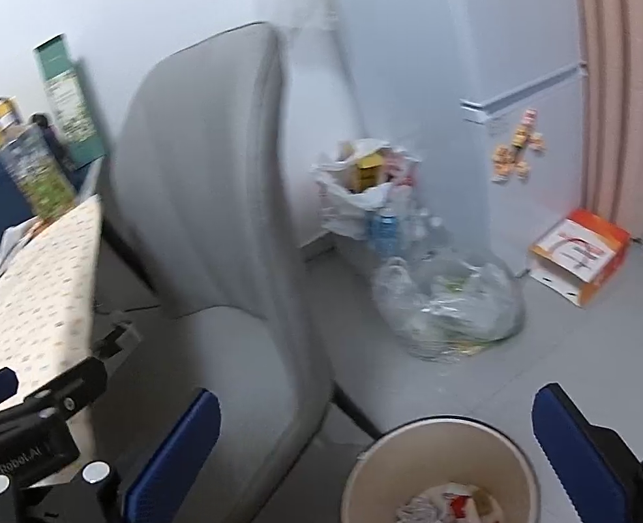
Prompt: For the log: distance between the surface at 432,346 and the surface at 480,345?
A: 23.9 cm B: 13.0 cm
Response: B

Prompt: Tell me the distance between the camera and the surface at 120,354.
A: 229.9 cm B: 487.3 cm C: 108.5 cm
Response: C

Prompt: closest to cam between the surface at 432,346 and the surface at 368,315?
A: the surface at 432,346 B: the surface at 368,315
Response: A

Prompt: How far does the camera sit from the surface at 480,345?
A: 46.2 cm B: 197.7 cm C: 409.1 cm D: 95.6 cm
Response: D

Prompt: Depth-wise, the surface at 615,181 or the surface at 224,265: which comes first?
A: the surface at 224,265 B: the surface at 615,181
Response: A

